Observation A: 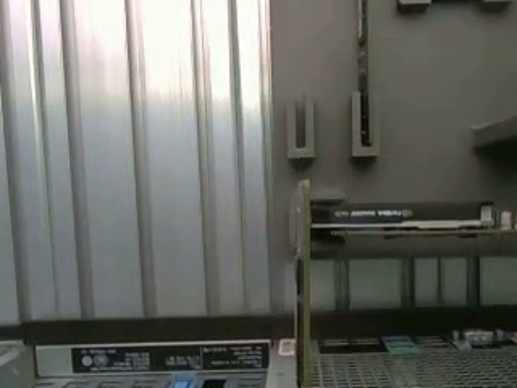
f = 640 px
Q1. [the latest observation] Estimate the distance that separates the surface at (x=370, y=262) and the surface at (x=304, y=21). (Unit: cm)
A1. 14.6 centimeters.

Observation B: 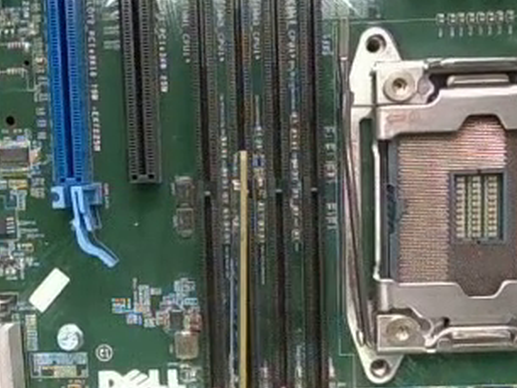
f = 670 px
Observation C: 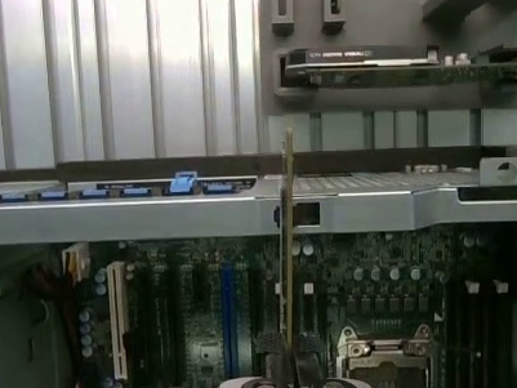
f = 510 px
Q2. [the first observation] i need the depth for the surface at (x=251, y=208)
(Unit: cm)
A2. 38.9 centimeters.

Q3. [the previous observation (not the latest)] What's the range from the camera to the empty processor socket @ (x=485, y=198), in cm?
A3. 19.7 centimeters.

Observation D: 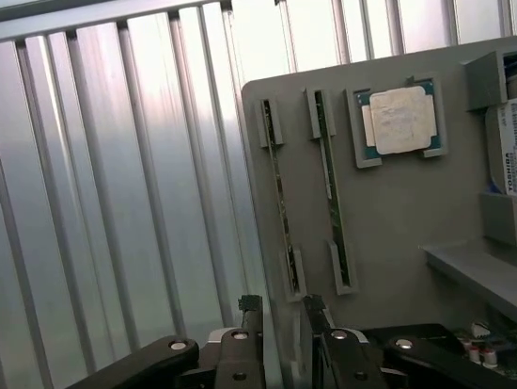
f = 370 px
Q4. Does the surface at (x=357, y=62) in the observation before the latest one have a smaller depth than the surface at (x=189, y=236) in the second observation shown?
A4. No.

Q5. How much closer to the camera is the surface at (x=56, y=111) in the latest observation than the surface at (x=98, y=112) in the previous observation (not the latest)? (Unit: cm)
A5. 10.1 centimeters.

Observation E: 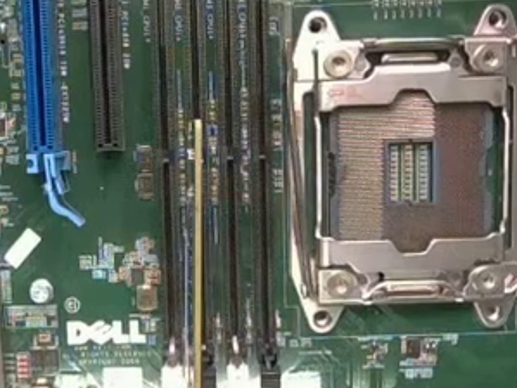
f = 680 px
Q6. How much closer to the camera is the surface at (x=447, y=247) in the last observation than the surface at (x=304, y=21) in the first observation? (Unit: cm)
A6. 15.2 centimeters.

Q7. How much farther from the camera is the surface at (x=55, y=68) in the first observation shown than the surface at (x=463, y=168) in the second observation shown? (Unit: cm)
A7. 20.3 centimeters.

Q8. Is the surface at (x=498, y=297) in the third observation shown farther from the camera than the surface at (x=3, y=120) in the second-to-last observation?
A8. Yes.

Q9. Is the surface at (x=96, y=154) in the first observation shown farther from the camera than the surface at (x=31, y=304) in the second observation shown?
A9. Yes.

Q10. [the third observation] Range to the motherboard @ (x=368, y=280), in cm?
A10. 37.3 centimeters.

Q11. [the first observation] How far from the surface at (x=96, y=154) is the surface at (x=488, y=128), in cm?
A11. 23.0 centimeters.

